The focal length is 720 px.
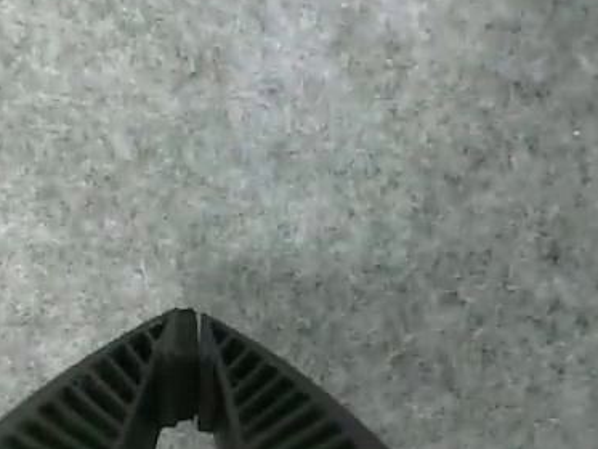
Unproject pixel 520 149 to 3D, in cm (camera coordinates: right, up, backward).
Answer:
(4.9, 1.7, -16.6)

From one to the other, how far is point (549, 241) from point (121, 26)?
10.8 cm

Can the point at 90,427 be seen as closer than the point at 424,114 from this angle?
Yes

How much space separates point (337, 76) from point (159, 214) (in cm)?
5.2

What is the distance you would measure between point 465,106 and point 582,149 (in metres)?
0.027

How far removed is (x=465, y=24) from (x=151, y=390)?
4.23 inches

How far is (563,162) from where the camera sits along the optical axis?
16.6 centimetres

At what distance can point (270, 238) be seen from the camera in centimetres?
16.4

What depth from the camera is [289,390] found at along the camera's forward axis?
114 mm

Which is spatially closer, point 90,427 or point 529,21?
point 90,427

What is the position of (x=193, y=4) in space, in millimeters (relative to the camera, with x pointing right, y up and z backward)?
(-24, 51, -166)

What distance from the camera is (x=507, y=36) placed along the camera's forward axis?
16.7cm

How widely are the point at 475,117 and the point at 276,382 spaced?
8.4 cm

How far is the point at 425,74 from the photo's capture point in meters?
0.166

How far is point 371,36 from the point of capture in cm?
16.6

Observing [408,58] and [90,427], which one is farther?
[408,58]

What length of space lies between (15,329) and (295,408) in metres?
0.082

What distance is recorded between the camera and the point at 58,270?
16.3 cm

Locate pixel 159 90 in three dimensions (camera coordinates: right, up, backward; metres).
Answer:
(-0.032, 0.031, -0.165)

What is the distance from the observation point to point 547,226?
165 mm

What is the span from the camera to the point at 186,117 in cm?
16.4
